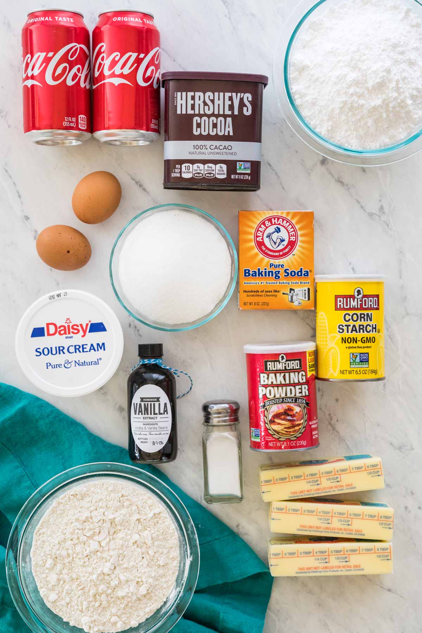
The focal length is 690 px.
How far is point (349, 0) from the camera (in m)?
0.64
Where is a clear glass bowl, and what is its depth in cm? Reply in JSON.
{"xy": [128, 302], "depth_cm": 66.5}
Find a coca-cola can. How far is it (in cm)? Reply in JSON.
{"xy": [56, 77], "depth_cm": 61.9}
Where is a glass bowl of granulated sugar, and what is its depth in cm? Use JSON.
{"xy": [174, 267], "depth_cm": 62.8}
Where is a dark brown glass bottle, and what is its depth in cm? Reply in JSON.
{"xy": [152, 409], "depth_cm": 64.7}
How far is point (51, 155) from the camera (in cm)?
68.6
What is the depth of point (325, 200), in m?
0.69
